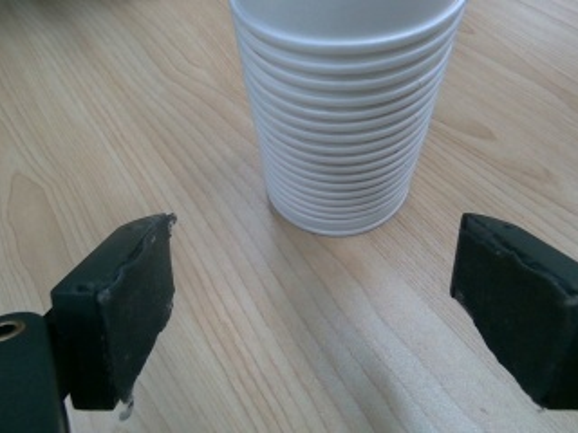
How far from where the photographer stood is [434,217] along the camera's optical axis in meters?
0.186

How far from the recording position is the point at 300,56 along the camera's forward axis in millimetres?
108

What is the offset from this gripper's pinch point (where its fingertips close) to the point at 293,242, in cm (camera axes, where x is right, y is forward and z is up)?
(-0.4, 7.2, -0.4)

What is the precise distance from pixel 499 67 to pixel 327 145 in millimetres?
166

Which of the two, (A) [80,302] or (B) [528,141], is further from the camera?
(B) [528,141]

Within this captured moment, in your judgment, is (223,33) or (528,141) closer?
(528,141)

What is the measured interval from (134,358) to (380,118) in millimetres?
97

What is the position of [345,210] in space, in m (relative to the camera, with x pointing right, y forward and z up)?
(0.024, 0.167, 0.003)

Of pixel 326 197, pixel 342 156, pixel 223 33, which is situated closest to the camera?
pixel 342 156

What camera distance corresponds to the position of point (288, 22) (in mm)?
102

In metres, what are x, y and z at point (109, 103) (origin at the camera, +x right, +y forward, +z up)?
(-0.115, 0.247, 0.072)

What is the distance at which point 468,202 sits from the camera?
0.621ft

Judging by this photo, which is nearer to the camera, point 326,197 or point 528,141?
point 326,197

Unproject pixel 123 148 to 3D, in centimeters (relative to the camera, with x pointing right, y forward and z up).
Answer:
(-9.6, 22.5, 3.9)

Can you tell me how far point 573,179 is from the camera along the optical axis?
0.192 metres

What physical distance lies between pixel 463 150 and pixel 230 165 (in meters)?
0.123

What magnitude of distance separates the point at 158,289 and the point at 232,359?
0.266ft

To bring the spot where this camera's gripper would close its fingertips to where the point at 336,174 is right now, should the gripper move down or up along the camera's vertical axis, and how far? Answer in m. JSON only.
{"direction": "up", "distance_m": 0.024}

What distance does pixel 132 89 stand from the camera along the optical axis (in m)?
0.253

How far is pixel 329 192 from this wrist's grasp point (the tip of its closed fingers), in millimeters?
49

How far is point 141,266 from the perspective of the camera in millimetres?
79

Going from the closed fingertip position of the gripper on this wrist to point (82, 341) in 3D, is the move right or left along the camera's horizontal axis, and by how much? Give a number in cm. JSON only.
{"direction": "left", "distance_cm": 4.1}

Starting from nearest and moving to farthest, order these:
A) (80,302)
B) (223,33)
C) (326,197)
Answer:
(80,302)
(326,197)
(223,33)

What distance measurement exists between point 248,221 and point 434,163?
3.93 inches

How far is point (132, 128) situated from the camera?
0.765 ft

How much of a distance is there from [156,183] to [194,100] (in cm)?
6.5

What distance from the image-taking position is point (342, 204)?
164mm
